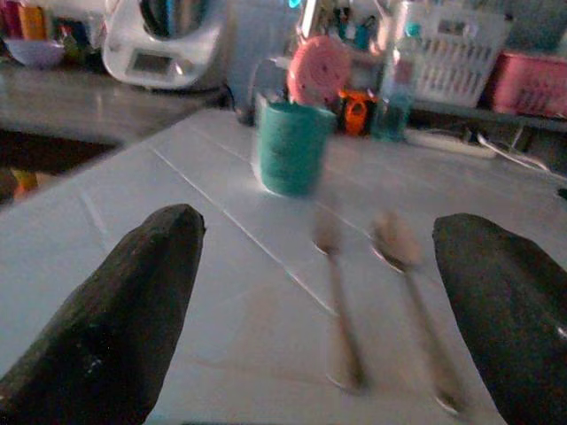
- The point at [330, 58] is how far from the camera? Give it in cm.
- It's about 73.0 centimeters away.
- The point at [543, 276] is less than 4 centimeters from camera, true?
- no
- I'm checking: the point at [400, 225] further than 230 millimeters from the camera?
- yes
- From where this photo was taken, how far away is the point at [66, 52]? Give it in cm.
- It's 102.7 centimeters away.
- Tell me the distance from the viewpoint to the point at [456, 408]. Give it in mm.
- Estimated at 176 millimeters.
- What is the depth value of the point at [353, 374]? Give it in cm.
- The depth is 18.6 centimeters.
